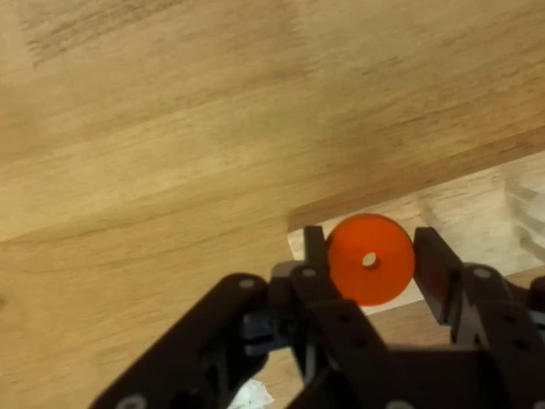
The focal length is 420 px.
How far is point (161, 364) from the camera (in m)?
0.088
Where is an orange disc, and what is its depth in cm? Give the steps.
Location: (371, 254)
Endpoints: (365, 214), (378, 304)
Size in pixels = √((378 - 365)² + (304 - 214)²) = 91 px
Real size ≈ 3.5 cm
Depth = focal length × real size / size in pixels = 420 × 3.5 / 91 = 16.2 cm
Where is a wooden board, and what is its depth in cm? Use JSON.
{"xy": [466, 200], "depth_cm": 19.7}
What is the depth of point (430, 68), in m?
0.197
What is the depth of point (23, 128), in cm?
21.7
